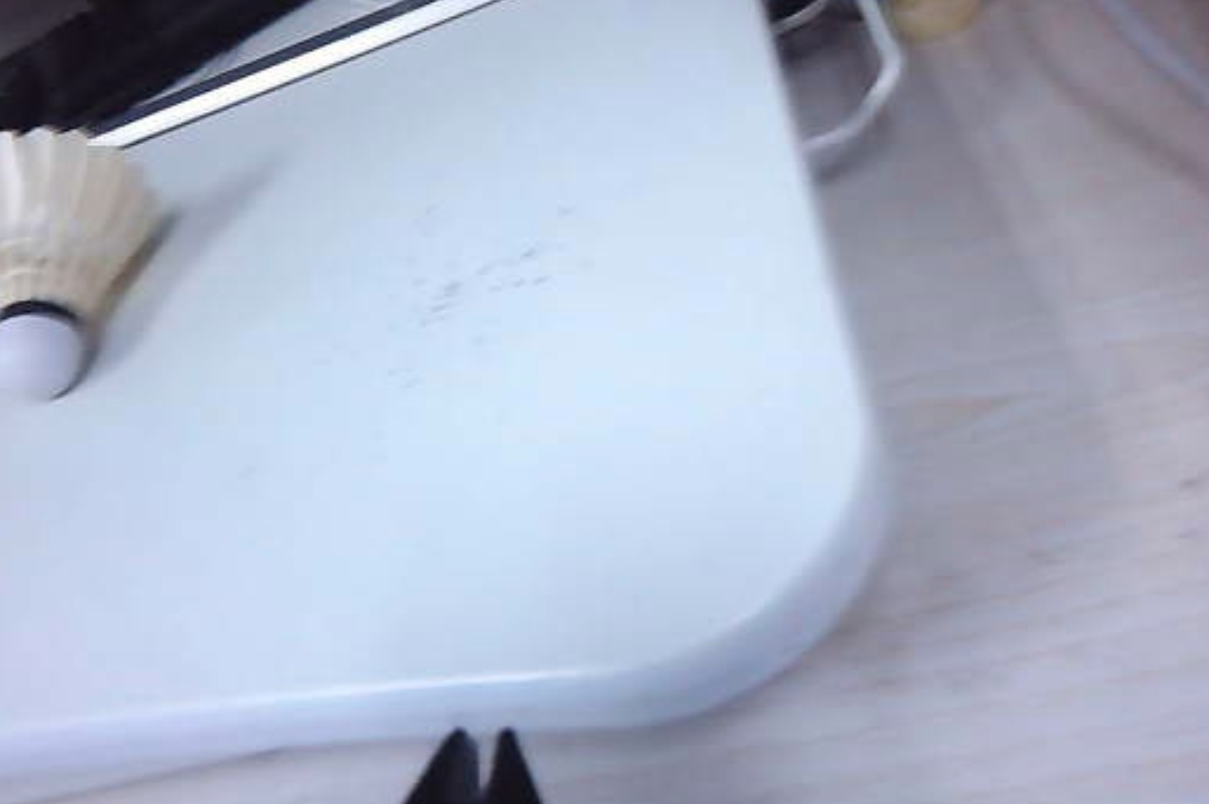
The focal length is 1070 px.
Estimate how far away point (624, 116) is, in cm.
31.6
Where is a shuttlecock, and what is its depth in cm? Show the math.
Pixel: (62, 212)
Edge pixels: (46, 130), (82, 367)
Apparent size = √((82 − 46)² + (367 − 130)²) = 240 px
Real size ≈ 8.0 cm
Depth = focal length × real size ÷ apparent size = 1070 × 8.0 ÷ 240 = 35.7 cm
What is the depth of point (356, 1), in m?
0.496
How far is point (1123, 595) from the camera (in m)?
0.213
